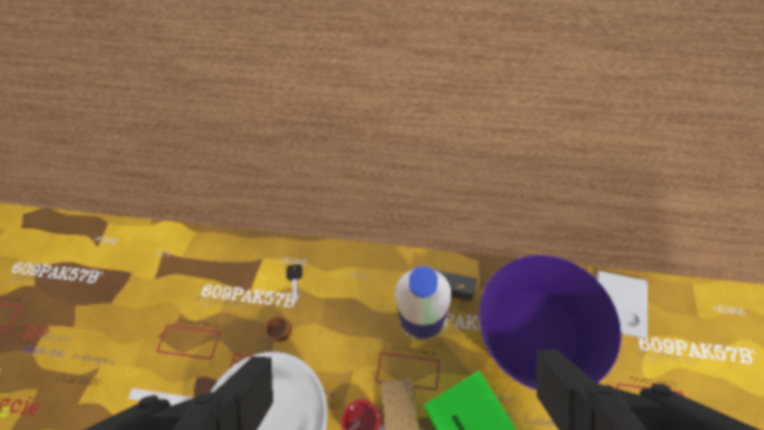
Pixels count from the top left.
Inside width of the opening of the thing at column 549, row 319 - 6.1 inches
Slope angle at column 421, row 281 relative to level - 0°
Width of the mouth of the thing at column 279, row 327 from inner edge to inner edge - 1.1 inches
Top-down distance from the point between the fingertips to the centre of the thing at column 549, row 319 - 7.1 inches
